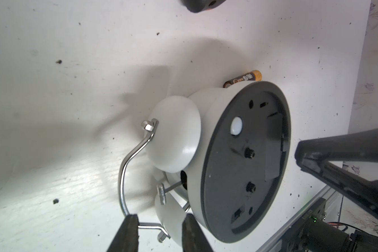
> How far should you strafe to line up with the alarm at pixel (239,168) (cm)? Reply in plain English.
The left/right gap between the gripper fingers and the alarm at pixel (239,168) measures 5.8 centimetres to the right.
> Is the gripper going to be short of the alarm at pixel (239,168) even after moving 10 centimetres in the direction it points? Answer yes or no.
No.
